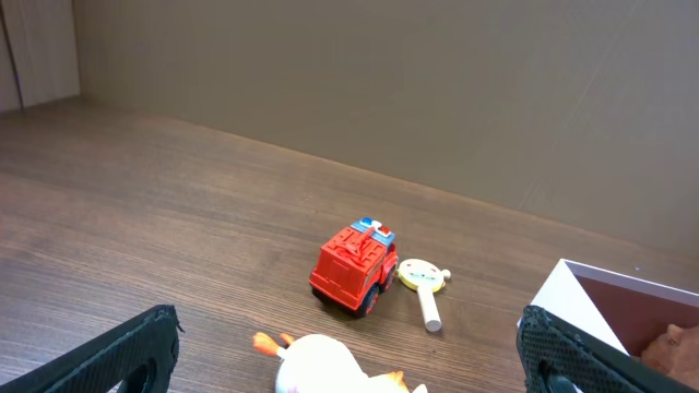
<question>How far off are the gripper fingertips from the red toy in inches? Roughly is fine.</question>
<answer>8 in</answer>
